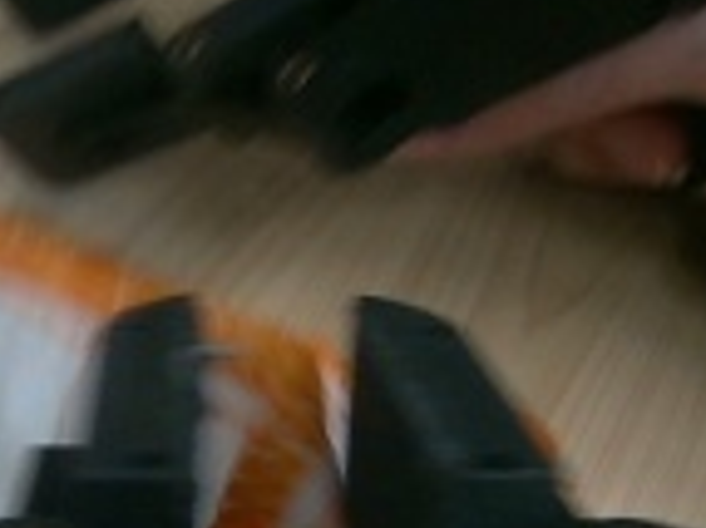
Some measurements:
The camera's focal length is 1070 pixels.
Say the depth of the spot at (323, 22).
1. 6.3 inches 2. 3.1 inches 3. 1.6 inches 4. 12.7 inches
1
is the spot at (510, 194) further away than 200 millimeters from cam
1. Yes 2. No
1
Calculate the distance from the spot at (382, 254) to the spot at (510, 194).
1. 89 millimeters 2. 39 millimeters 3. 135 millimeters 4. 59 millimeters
2
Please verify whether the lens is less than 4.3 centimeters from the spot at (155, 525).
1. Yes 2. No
2
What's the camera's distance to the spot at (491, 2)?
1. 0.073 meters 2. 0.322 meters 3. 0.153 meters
3
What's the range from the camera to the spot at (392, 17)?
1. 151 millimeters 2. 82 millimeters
1
